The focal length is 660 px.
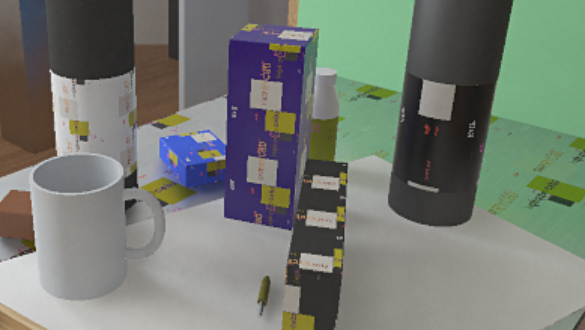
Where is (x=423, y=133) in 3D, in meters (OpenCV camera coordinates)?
(0.128, -0.033, 0.698)

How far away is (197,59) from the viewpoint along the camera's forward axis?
2.841 metres

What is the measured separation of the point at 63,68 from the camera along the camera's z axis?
2.057 ft

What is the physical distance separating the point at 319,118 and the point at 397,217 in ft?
0.462

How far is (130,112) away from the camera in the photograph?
0.675 meters

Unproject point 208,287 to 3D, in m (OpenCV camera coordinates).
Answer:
(-0.076, 0.109, 0.601)

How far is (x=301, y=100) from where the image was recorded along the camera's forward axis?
639mm

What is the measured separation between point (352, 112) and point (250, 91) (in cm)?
40.6

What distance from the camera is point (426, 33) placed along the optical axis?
2.176 ft

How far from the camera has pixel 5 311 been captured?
515 millimetres

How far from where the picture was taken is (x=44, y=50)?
234.3 centimetres

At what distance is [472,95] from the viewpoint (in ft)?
2.213

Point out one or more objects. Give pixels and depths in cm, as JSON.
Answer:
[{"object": "box", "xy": [268, 122], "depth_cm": 65.6}, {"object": "bottle", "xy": [451, 79], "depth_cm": 66.6}, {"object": "mug", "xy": [84, 225], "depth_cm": 53.4}]
